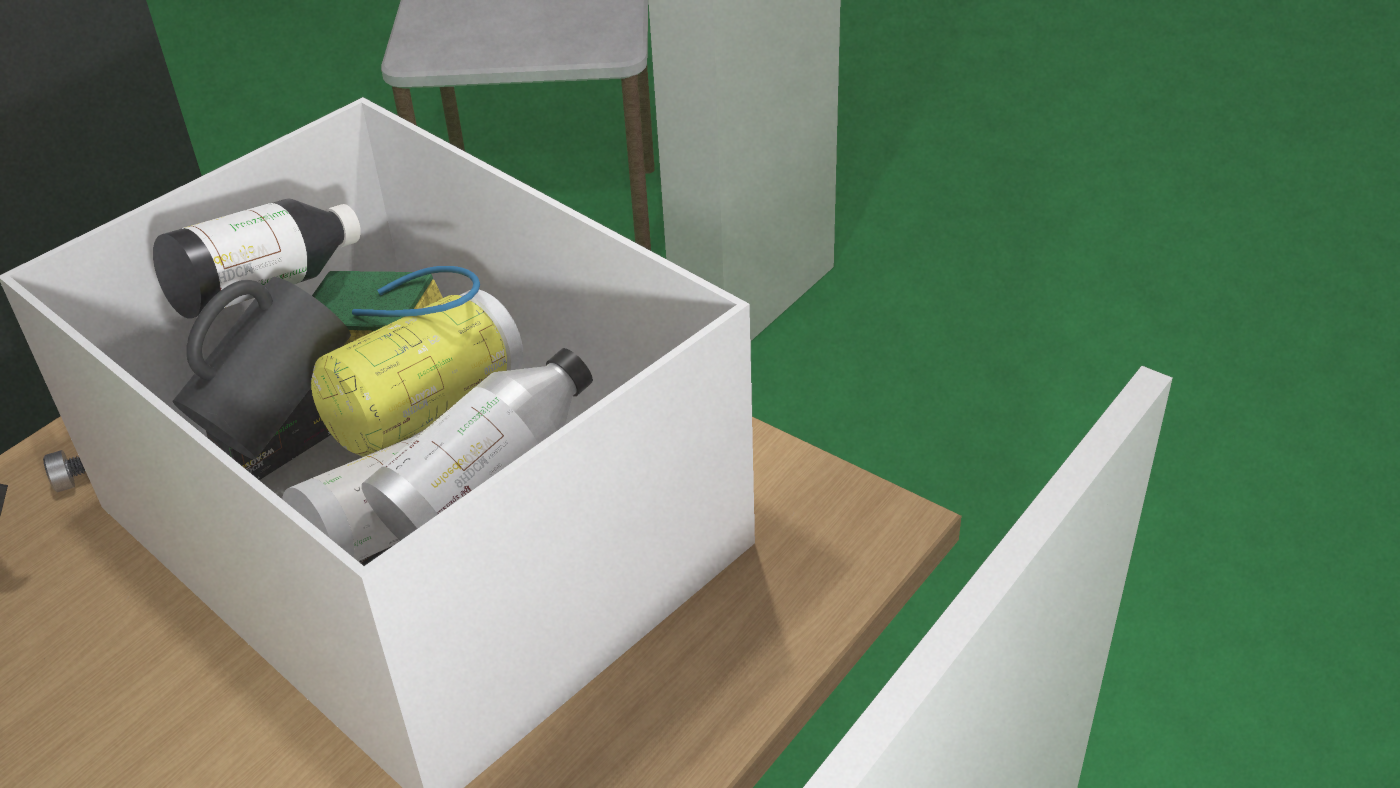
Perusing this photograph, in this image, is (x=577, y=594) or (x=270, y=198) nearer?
(x=577, y=594)

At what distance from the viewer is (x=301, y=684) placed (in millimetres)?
954

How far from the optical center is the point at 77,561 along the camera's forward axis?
1065 mm

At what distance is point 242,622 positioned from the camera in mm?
980

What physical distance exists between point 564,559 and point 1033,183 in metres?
2.187

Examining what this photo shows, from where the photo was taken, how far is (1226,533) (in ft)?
7.071

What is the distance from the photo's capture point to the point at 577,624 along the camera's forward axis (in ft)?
3.022

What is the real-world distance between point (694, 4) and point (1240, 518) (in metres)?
1.113

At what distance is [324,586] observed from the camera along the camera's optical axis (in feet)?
2.631

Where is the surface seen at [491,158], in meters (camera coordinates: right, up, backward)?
(-0.435, 0.491, -3.019)

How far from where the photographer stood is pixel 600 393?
1085 millimetres

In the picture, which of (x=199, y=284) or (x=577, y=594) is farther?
(x=199, y=284)

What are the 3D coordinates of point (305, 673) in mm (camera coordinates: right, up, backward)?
(-254, -180, -931)

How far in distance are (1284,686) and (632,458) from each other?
54.77 inches

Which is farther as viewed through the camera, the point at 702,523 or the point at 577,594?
the point at 702,523

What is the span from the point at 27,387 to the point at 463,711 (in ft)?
2.697

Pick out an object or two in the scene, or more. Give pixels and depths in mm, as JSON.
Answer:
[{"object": "jar", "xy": [412, 372], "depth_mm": 957}, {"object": "bottle", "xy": [249, 250], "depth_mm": 998}]

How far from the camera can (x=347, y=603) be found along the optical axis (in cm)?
78.8
